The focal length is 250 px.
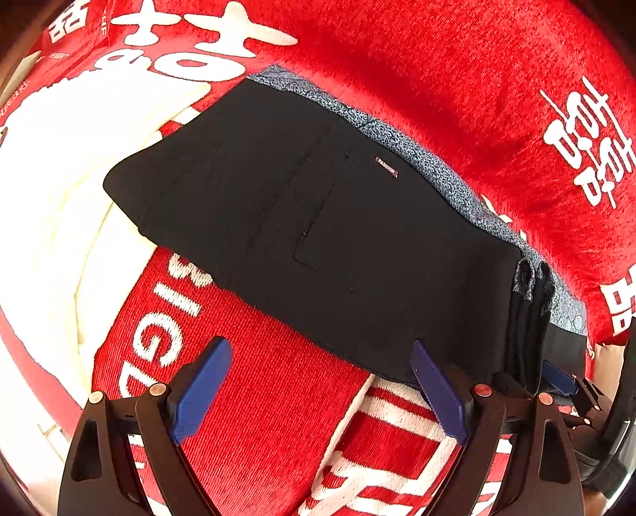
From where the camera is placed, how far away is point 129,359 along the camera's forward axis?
0.358 feet

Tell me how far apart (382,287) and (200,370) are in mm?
119

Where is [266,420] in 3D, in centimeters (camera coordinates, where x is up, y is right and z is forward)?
(-9.5, -3.4, 13.2)

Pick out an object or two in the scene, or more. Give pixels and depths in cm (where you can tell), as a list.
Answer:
- white cloth (60, 199)
- black pants (318, 222): 15.1 cm
- small label (386, 167): 17.2 cm

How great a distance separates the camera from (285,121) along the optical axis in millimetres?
152

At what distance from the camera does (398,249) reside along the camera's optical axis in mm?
169

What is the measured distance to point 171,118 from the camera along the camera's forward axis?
0.489 feet

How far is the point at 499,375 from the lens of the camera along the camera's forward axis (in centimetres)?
14.4

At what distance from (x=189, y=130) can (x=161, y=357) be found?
0.503 feet

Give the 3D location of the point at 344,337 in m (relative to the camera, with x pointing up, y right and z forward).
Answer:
(-0.040, 0.014, 0.141)

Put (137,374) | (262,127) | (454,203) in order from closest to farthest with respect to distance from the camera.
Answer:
(137,374)
(262,127)
(454,203)

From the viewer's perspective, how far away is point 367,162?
16.6 centimetres

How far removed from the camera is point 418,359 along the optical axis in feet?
0.32

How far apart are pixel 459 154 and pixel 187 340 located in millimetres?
335

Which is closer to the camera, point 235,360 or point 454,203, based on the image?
point 235,360

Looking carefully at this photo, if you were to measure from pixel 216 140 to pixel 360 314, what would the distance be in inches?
6.00

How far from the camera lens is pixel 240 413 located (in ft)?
0.42

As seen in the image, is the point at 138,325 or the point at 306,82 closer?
the point at 138,325
